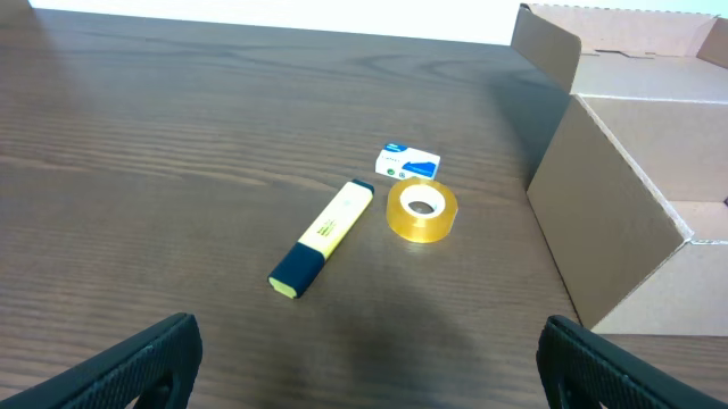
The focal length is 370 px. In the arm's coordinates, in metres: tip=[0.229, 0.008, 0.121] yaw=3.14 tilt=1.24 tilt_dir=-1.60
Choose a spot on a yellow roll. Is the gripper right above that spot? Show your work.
Yellow roll: at (423, 227)
Going straight down, the gripper lands: below the picture
Error right in the picture ≈ 0.051 m
Error up in the picture ≈ 0.142 m
Picture right, in the arm's axes = (cos(yaw), sin(yaw)) = (cos(3.14), sin(3.14)) = (-1.000, 0.002)
Picture up, in the arm's axes = (-sin(yaw), cos(yaw)) = (-0.002, -1.000)
Move = error right * picture right + error up * picture up = 0.051 * (-1.000, 0.002) + 0.142 * (-0.002, -1.000) = (-0.051, -0.142) m
Goal = tip + move = (0.229, 0.008) + (-0.051, -0.142) = (0.178, -0.134) m
Length of the move = sqrt((-0.051)^2 + (-0.142)^2) = 0.151 m
Lined up (within 0.02 m)? 0.151 >= 0.02, so no
